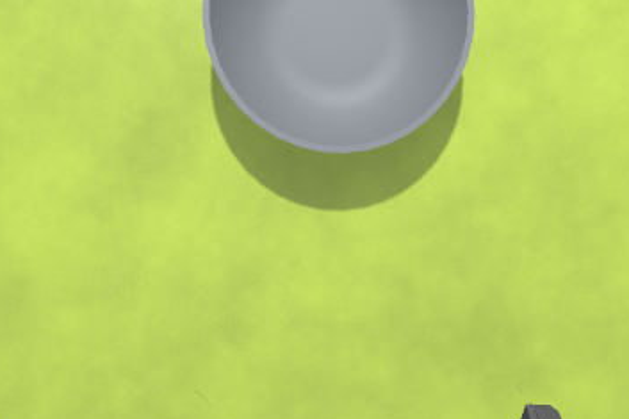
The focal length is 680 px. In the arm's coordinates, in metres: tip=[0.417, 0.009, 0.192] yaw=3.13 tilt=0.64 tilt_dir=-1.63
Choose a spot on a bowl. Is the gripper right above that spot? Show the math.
Bowl: at (339, 36)
Spot straight below the gripper: (275, 280)
Offset right in the picture: about 0.031 m
Offset up in the picture: about 0.117 m
Picture right, in the arm's axes = (cos(yaw), sin(yaw)) = (cos(3.13), sin(3.13)) = (-1.000, 0.012)
Picture up, in the arm's axes = (-sin(yaw), cos(yaw)) = (-0.012, -1.000)
Move = offset right * picture right + offset up * picture up = 0.031 * (-1.000, 0.012) + 0.117 * (-0.012, -1.000) = (-0.032, -0.117) m
Target = tip + move = (0.417, 0.009) + (-0.032, -0.117) = (0.385, -0.108) m
Distance to move = sqrt((-0.032)^2 + (-0.117)^2) = 0.121 m
Lined up (within 0.02 m)? 0.121 >= 0.02, so no
